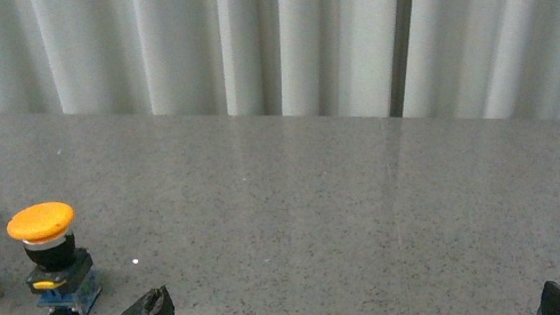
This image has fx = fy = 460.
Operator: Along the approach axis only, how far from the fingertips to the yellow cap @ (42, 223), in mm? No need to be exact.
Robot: 158 millimetres
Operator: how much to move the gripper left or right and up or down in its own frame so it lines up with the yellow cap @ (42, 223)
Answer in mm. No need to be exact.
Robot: left 172 millimetres and down 85 millimetres
